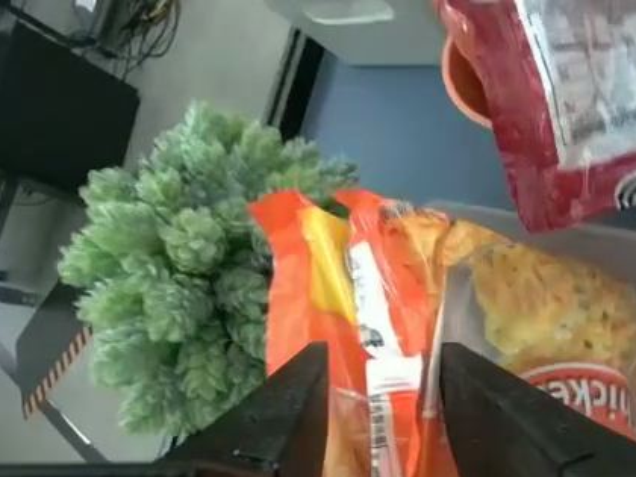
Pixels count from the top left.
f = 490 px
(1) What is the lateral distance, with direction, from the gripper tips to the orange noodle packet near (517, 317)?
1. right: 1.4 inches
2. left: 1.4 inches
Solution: 1. right: 1.4 inches
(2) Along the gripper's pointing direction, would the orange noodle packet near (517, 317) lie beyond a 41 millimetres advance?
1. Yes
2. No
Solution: 2. No
